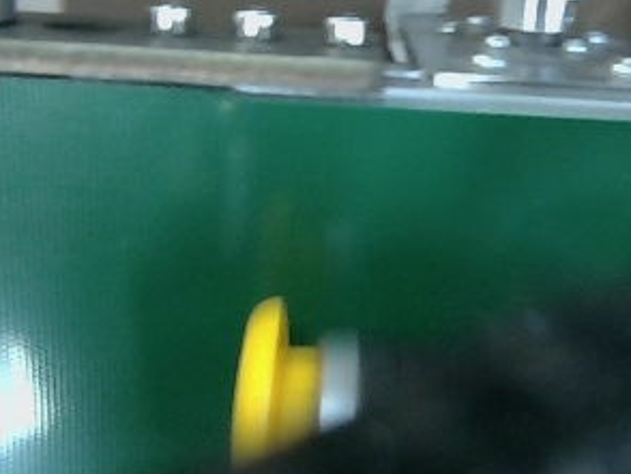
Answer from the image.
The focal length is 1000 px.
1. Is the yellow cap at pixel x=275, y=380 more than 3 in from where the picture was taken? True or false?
true
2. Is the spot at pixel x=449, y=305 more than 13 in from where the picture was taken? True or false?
false
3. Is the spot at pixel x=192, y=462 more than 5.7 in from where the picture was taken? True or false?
true
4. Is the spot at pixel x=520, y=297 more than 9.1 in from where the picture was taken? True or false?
false
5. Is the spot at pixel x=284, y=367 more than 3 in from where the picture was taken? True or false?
true
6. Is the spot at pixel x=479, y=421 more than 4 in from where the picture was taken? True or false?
true
